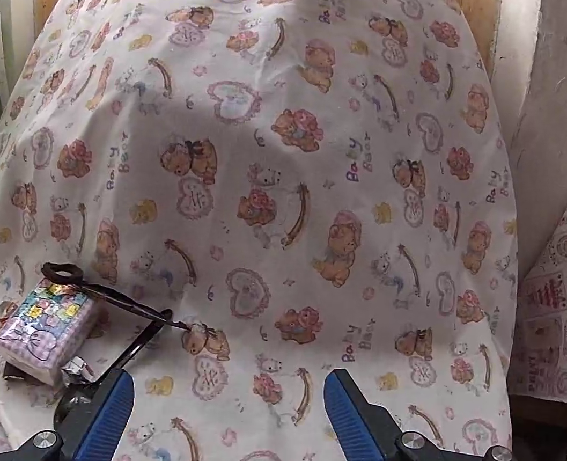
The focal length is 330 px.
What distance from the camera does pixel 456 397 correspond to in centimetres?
20.4

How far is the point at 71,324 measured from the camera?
176 mm

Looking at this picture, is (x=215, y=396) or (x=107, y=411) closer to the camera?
(x=107, y=411)

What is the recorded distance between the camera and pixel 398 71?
0.24 meters

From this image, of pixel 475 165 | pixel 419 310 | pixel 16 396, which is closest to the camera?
pixel 16 396

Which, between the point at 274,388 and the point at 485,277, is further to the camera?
the point at 485,277

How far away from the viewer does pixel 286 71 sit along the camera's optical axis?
20.3 cm

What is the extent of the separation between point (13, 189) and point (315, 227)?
25.8 centimetres

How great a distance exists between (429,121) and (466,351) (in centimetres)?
19.3

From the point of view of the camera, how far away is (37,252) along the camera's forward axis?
0.23m

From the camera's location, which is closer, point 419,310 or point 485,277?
point 419,310

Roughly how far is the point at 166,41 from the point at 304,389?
258mm

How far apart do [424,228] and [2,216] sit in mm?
358

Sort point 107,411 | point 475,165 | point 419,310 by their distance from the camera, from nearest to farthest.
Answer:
point 107,411
point 419,310
point 475,165

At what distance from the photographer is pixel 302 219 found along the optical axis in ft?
0.66

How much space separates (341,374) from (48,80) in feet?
1.18

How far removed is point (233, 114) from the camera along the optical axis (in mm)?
189

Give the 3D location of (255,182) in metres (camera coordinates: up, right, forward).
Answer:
(0.029, -0.017, 0.198)

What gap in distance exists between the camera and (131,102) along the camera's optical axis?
7.40 inches

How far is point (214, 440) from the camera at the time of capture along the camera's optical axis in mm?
157

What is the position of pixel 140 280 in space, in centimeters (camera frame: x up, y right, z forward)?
(-3.3, -9.8, 21.0)

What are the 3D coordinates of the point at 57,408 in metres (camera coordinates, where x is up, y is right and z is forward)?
(-0.107, -0.138, 0.146)

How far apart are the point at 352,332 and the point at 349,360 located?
0.02 m
